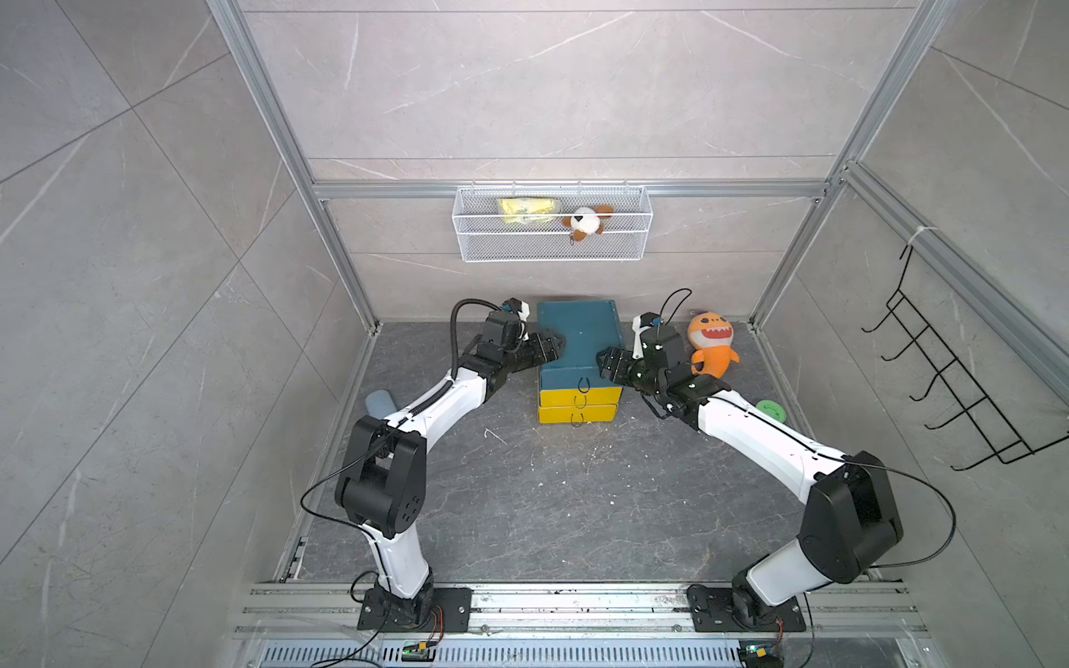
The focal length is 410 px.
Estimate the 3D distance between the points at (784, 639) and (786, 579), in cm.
25.8
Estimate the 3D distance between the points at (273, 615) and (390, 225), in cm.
86.3
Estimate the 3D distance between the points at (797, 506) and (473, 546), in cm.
69.6
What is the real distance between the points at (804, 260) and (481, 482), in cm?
100.2
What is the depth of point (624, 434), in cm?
99.3
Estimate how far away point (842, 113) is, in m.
0.84
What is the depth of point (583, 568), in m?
0.80
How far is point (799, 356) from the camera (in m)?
1.10
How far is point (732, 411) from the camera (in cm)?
56.5
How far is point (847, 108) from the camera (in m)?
0.83
